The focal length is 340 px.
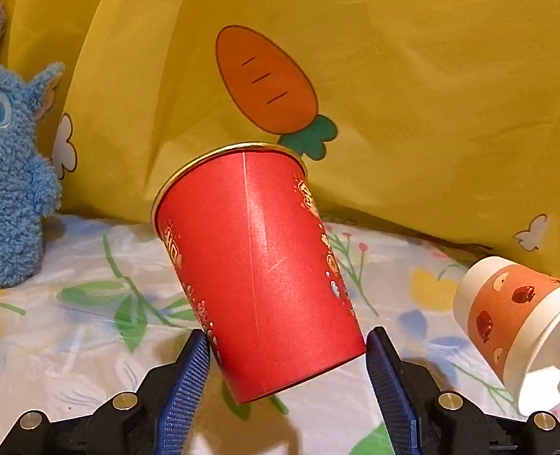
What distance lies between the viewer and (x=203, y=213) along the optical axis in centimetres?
11.3

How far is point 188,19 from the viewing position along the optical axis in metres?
0.220

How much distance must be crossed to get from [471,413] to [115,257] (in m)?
0.284

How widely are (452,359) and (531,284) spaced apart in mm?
165

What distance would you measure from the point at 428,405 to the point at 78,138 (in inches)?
11.93

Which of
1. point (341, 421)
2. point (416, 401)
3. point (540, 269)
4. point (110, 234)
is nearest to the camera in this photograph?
point (416, 401)

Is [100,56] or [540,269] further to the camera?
[540,269]

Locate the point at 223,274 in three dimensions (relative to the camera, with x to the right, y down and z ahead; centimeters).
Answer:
(-1.8, 1.5, 10.6)

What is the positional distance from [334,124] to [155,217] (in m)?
0.269

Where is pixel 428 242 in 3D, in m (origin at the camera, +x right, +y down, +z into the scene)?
(0.188, 0.017, 0.404)

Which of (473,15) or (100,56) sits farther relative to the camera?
(473,15)

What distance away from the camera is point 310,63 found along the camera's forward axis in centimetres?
31.8

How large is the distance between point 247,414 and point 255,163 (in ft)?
0.515

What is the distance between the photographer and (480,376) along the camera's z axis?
25.0cm

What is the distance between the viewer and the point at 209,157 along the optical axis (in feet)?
0.384

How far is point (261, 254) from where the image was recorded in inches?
4.19

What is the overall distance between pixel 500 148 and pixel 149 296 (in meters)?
0.353

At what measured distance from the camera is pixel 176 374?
82 millimetres

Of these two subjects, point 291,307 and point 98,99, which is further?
point 98,99

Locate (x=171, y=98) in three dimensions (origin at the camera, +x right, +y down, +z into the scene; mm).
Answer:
(-91, -109, 261)

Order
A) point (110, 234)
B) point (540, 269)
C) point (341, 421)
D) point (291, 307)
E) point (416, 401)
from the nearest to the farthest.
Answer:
1. point (416, 401)
2. point (291, 307)
3. point (341, 421)
4. point (110, 234)
5. point (540, 269)

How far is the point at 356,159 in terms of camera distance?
355 millimetres

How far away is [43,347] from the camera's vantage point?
0.590 ft
